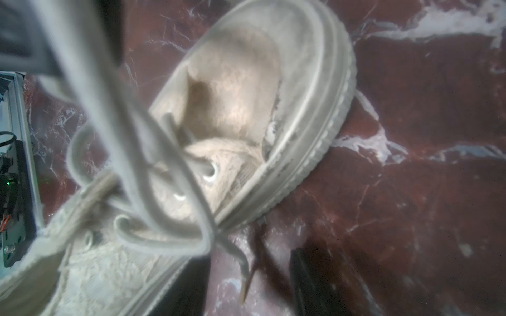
Robot, is the eyelets at pixel (209,175) under 0.09 m from your finger tips?
Answer:
Yes
